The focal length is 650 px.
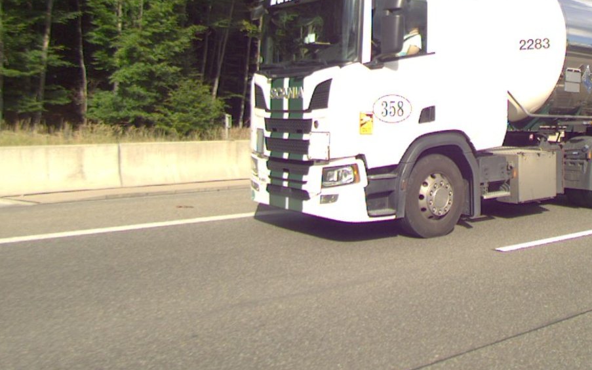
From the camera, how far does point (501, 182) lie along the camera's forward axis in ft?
30.0

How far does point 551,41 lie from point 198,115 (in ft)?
86.2

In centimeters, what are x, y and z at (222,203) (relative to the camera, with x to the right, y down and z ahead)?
(-111, 25, 1074)

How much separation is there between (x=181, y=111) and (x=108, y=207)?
23.8 meters

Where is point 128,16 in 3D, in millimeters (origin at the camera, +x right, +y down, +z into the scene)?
(-8956, -8892, 36904)

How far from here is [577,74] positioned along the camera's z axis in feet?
29.6

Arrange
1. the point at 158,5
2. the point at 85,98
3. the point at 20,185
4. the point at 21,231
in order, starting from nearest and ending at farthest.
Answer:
the point at 21,231 → the point at 20,185 → the point at 158,5 → the point at 85,98

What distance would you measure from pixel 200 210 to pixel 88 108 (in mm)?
30763

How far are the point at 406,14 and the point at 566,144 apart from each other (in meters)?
3.54

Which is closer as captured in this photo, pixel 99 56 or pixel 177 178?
pixel 177 178

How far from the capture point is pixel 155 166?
12.9m

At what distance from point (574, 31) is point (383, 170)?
3.97m

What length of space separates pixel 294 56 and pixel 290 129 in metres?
1.07

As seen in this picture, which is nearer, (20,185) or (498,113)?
(498,113)

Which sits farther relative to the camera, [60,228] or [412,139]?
[60,228]

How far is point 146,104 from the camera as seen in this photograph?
3770 centimetres

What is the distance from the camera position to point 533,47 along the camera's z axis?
9.17 m

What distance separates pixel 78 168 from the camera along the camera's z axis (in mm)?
12201

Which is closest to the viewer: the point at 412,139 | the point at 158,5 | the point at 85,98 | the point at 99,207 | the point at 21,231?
the point at 412,139

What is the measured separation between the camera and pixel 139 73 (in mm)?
35346

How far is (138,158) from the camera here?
12687 millimetres

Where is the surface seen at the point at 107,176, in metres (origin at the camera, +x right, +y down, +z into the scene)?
(-3.27, -0.18, 12.38)

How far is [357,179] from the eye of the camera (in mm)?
7525
